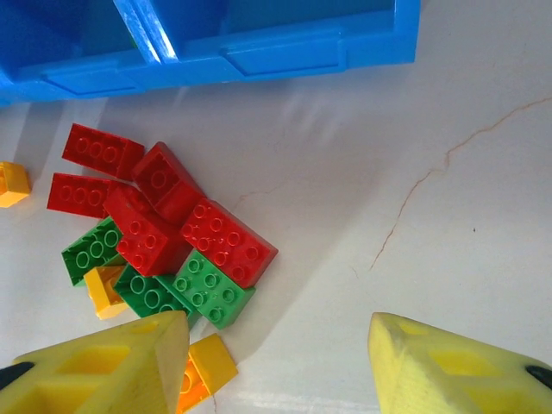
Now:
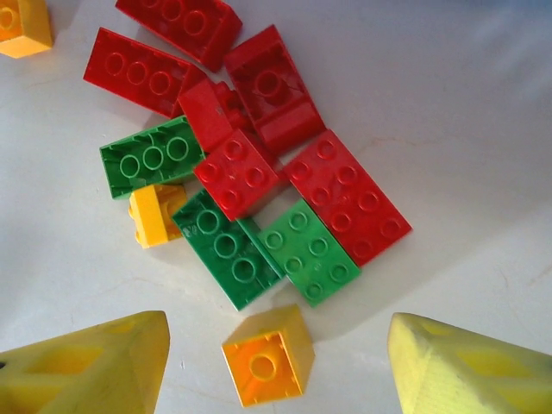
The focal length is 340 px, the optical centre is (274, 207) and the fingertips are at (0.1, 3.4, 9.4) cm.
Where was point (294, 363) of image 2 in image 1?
[203, 373]
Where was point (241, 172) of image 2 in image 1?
[142, 240]
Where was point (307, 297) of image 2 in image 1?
[212, 321]
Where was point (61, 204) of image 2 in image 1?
[44, 304]
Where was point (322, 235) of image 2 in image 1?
[211, 271]
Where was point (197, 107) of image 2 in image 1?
[114, 206]
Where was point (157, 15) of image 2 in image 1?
[88, 156]
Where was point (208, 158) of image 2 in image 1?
[123, 237]
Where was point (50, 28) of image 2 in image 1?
[28, 182]
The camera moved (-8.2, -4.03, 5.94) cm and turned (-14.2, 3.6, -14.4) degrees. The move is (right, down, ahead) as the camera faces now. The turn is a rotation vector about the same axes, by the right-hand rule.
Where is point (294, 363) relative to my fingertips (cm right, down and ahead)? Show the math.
Match in image 1: (203, 373)
Lens distortion: small
With the camera's turn undone = (203, 373) rotated by (14.2, -3.6, 14.4) degrees = (160, 258)
Shift in x = 160 - 294 = -134 px
Pixels from centre = 160 - 274 = -114 px
Depth = (focal length · move right - pixels from centre · move ahead) / shift = (340 · (-8.2) - (-114) · 5.94) / (-134) = (-2788 - (-677.16)) / (-134) = -2110.84 / (-134) = 15.8 cm
Right of the camera = (x - centre x) · depth / focal length = (294 - 274) · 15.8 / 340 = 0.9 cm
Down from the camera = (y - centre y) · depth / focal length = (363 - 207) · 15.8 / 340 = 7.2 cm
From the fingertips = (right, down, depth) - fingertips = (0.9, 7.2, 15.8) - (0.1, 3.4, 9.4) = (0.8, 3.8, 6.4) cm
Would the fingertips close on that exact spot? no
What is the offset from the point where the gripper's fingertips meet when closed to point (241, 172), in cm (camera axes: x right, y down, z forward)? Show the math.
Match in image 1: (142, 240)
Lens distortion: small
With the camera's turn undone = (142, 240) rotated by (14.2, -3.6, 14.4) degrees = (121, 117)
Shift in x = 121 - 241 = -120 px
Pixels from centre = 121 - 274 = -153 px
Depth = (focal length · move right - pixels from centre · move ahead) / shift = (340 · (-8.2) - (-153) · 5.94) / (-120) = (-2788 - (-908.82)) / (-120) = -1879.18 / (-120) = 15.7 cm
Right of the camera = (x - centre x) · depth / focal length = (241 - 274) · 15.7 / 340 = -1.5 cm
Down from the camera = (y - centre y) · depth / focal length = (172 - 207) · 15.7 / 340 = -1.6 cm
From the fingertips = (right, down, depth) - fingertips = (-1.5, -1.6, 15.7) - (0.1, 3.4, 9.4) = (-1.6, -5.0, 6.3) cm
Would the fingertips close on that exact spot? no
